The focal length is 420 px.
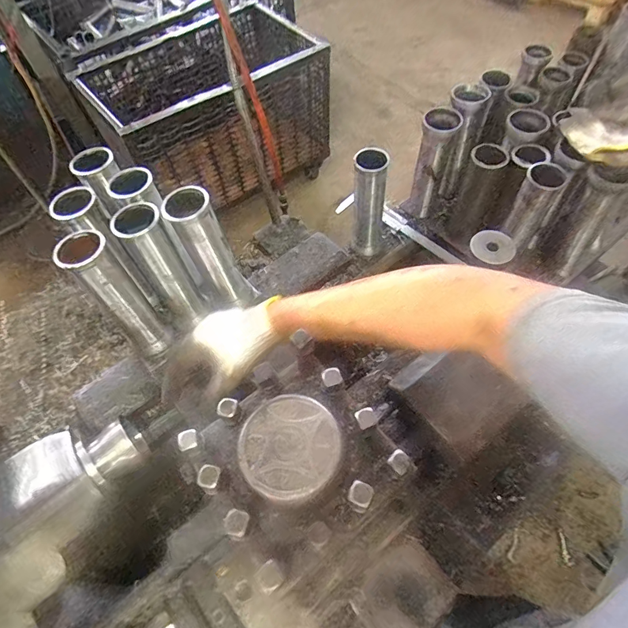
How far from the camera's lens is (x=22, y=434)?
0.816 m

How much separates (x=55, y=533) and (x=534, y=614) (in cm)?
59.2

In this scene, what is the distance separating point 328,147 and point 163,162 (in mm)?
726

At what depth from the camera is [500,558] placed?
1.187 metres

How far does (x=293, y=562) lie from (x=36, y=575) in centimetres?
23.2

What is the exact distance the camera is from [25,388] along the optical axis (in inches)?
43.80

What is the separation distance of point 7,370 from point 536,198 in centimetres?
131.2

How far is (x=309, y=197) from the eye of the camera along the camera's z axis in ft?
6.711

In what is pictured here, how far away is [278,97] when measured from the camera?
1.562 m

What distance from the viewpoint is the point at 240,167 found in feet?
5.124

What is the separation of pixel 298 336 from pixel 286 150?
62.46 inches

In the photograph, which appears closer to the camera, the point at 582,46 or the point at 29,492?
the point at 29,492

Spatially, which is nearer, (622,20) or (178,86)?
(622,20)

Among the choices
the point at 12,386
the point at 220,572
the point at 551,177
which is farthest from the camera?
the point at 12,386

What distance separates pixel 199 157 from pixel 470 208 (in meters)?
1.175

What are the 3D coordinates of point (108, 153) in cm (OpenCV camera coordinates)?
(-25.0, -19.5, 50.7)

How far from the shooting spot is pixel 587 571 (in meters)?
1.148

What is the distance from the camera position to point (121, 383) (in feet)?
1.965

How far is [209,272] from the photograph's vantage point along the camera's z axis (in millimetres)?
519

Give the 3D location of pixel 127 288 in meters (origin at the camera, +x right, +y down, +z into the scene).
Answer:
(-0.214, -0.029, 0.475)

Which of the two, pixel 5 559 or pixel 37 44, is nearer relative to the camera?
pixel 5 559

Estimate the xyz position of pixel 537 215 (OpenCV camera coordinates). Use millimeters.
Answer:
(307, -135, 573)

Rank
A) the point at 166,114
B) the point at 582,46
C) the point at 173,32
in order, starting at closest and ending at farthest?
1. the point at 582,46
2. the point at 166,114
3. the point at 173,32
